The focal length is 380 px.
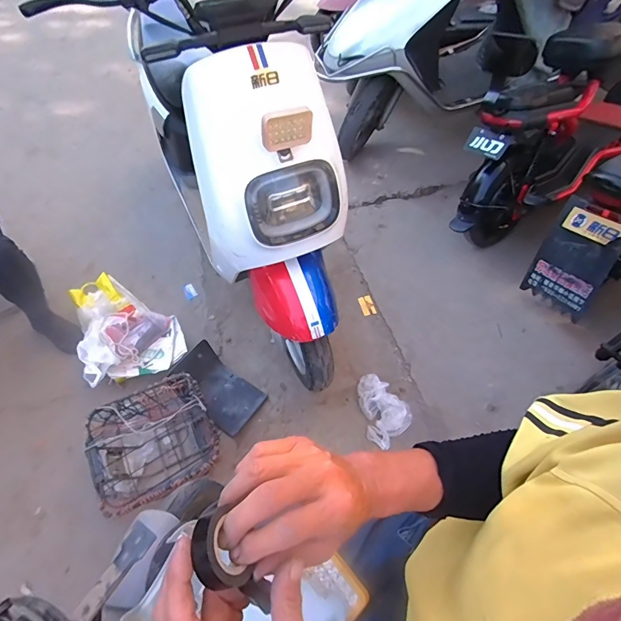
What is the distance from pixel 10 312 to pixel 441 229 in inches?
67.00

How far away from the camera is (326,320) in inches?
37.04

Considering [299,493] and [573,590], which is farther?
[299,493]

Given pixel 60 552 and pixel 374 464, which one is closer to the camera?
pixel 374 464

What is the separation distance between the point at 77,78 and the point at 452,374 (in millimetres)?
2625

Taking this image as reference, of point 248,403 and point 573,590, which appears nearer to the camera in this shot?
point 573,590

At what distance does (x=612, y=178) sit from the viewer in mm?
1004

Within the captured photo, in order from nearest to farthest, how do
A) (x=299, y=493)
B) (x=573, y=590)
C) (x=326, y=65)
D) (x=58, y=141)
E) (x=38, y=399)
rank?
(x=573, y=590)
(x=299, y=493)
(x=38, y=399)
(x=326, y=65)
(x=58, y=141)

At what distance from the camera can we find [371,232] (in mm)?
1637

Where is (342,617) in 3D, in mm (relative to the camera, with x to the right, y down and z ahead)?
(43, 408, 501)

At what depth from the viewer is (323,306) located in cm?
94.7

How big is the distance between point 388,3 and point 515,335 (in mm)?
1287

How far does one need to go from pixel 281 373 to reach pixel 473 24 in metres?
2.011

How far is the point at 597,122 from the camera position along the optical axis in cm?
163.4

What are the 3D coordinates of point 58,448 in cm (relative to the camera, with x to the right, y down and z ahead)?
(-76.2, 41.8, 113.9)

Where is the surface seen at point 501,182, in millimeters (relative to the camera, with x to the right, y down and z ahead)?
(700, -468, 1379)

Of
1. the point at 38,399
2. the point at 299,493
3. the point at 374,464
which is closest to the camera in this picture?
the point at 299,493

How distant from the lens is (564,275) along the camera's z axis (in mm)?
1226

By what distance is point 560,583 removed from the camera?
0.759ft

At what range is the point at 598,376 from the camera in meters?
1.173

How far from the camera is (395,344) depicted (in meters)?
1.361

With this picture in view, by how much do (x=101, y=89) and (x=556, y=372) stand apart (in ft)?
8.600

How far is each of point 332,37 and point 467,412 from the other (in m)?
1.491
